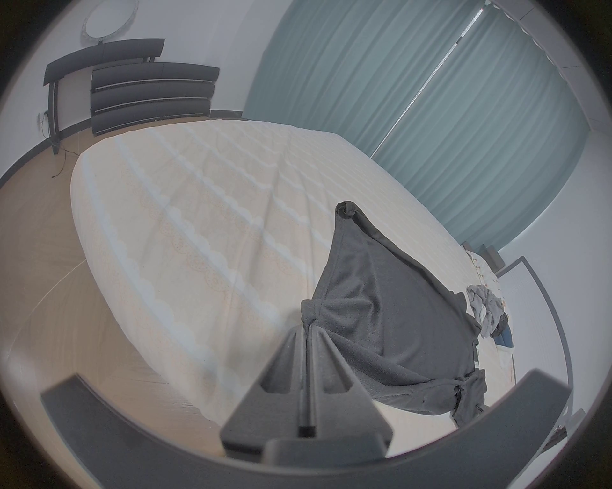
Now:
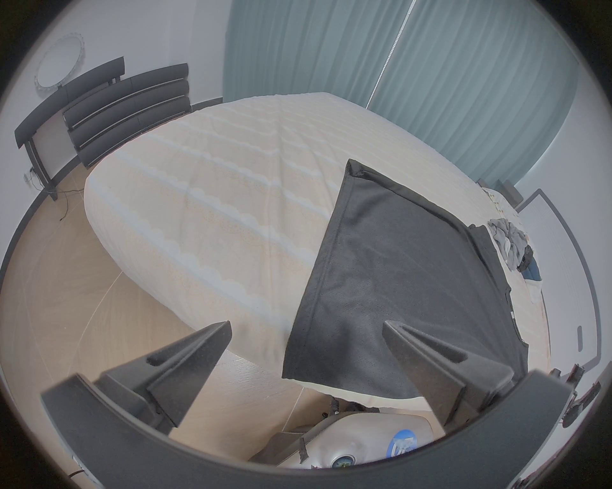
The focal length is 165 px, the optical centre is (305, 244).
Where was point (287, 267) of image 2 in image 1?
[245, 322]
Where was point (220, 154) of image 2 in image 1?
[212, 175]
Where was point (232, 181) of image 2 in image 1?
[213, 209]
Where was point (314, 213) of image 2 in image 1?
[290, 265]
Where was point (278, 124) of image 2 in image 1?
[281, 157]
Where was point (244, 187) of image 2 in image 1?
[224, 220]
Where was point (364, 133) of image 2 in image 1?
[363, 184]
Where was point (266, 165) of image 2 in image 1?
[255, 199]
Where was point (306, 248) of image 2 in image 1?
[271, 304]
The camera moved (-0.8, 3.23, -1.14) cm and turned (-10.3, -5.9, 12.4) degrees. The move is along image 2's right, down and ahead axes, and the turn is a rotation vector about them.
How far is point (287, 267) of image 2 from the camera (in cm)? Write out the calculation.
In image 1: (245, 322)
Lens distortion: too large to triangulate
Depth ~ 17.2 cm
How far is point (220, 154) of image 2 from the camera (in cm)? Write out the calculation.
In image 1: (212, 175)
Lens distortion: too large to triangulate
Depth ~ 24.3 cm
